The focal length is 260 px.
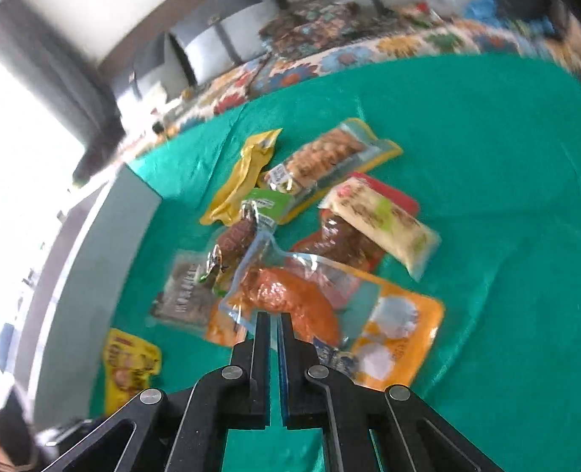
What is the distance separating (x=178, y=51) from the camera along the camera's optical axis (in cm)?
105.7

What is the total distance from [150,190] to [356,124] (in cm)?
35.5

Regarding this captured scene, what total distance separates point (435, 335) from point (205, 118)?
2.903ft

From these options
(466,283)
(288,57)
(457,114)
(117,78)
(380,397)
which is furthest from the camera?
(117,78)

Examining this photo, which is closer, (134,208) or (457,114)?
(457,114)

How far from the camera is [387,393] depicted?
0.066 meters

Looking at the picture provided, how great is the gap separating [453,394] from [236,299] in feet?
0.621

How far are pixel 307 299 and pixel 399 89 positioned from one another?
1.074 feet

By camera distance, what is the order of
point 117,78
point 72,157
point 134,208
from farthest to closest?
point 72,157 → point 117,78 → point 134,208

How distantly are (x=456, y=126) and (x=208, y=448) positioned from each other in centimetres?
33.6

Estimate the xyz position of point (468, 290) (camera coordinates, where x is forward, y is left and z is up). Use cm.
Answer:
(15.6, -13.0, -3.7)

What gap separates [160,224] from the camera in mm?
383

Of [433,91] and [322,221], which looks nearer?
[322,221]

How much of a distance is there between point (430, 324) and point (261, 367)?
0.435ft

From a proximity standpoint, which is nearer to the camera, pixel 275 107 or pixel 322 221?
pixel 322 221

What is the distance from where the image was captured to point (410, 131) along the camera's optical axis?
0.861 feet

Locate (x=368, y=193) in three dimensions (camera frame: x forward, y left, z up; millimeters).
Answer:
(216, -67, 37)

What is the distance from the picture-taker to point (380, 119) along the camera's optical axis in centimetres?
29.3

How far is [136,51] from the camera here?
42.24 inches

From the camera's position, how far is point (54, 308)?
235mm

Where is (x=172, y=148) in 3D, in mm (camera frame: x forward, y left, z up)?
(556, 275, 213)

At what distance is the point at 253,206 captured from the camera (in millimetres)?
262

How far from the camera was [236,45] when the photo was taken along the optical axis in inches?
36.77
